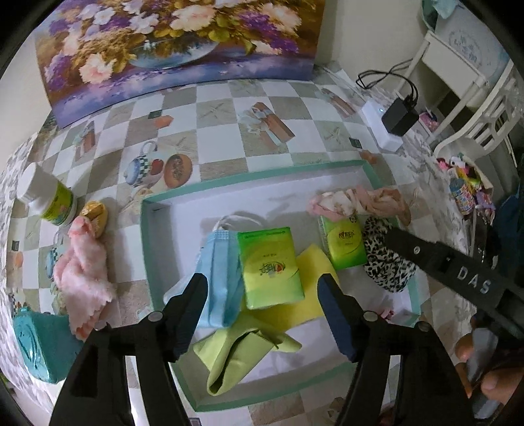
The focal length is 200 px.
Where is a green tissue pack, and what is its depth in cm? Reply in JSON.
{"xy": [270, 271], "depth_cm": 15.5}
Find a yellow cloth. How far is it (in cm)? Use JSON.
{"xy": [313, 262], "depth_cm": 18.6}
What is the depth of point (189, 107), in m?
0.275
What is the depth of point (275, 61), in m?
0.298
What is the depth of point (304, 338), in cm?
18.9
